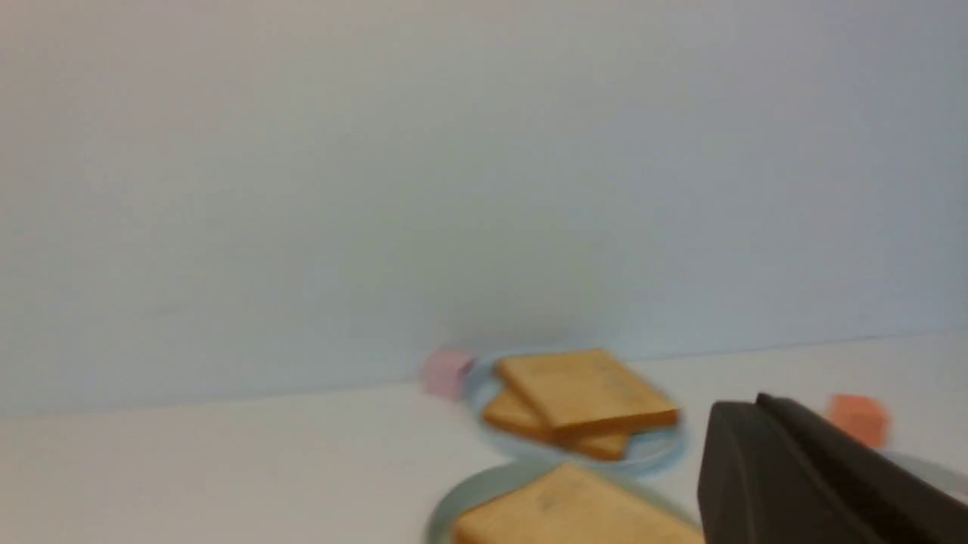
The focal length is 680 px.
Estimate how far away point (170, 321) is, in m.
0.549
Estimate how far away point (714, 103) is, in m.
0.593
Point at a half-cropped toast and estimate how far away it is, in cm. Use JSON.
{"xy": [569, 508], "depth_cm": 39.6}
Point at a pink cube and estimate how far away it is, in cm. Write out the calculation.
Pixel: (448, 363)
Endpoints: (424, 365), (463, 377)
Size in the image = √((463 - 424)² + (377 - 365)²) = 41 px
True size ≈ 3.6 cm
Depth = focal length · true size / size in the image = 680 · 3.6 / 41 = 59.7 cm
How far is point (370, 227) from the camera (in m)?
0.564
